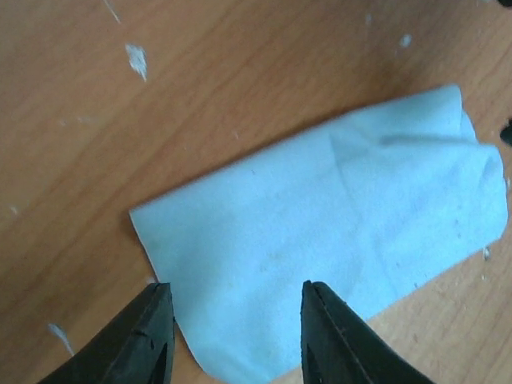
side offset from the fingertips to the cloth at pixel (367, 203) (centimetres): right: 4.9
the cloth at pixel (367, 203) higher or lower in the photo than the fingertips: higher
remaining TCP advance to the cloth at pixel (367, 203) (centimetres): 5.5
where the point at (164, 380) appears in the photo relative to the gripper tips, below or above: below
